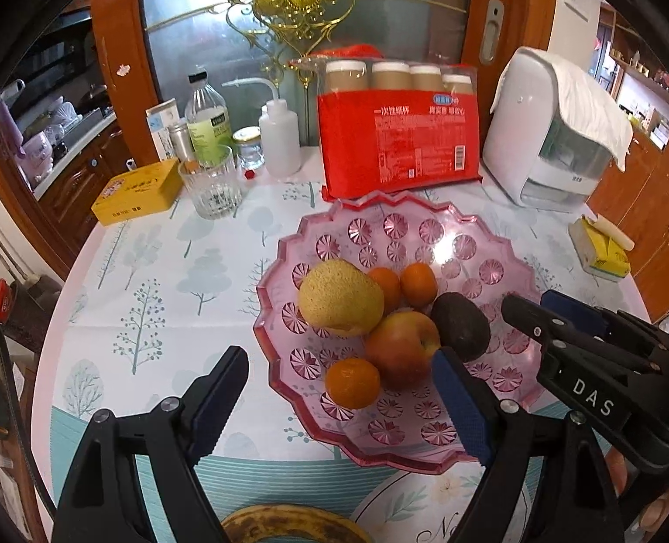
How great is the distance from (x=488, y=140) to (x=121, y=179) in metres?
0.73

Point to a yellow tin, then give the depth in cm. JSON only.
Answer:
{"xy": [137, 192], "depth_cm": 35.4}

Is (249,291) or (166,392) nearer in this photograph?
(166,392)

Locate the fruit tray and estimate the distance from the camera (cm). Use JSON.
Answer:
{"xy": [482, 262], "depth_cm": 27.5}

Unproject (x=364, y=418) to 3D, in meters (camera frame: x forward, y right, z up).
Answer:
(0.182, 0.023, -0.112)

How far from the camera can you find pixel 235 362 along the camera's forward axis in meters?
0.10

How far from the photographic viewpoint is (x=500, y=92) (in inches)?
13.58

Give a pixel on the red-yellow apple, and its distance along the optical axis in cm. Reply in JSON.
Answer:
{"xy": [401, 350], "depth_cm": 19.5}

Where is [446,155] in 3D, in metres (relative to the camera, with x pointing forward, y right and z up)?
(0.368, 0.175, 0.184)

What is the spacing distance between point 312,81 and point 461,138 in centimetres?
29.1

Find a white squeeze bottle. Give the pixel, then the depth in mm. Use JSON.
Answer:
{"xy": [279, 140], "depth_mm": 383}

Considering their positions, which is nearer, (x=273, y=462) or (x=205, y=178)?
(x=273, y=462)

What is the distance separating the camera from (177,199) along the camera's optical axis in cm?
40.9

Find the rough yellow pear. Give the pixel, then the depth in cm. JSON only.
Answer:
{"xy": [340, 304], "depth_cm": 19.7}

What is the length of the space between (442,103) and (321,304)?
34.5cm

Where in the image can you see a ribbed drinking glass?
(212, 189)

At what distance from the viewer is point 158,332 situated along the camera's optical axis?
26.2 cm

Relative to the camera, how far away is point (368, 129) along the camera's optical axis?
313 millimetres

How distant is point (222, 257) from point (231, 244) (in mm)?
24

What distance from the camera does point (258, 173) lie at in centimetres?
44.2

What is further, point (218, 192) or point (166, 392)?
point (218, 192)

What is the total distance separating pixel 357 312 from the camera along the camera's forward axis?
20.1 centimetres

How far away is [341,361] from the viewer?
19.1cm
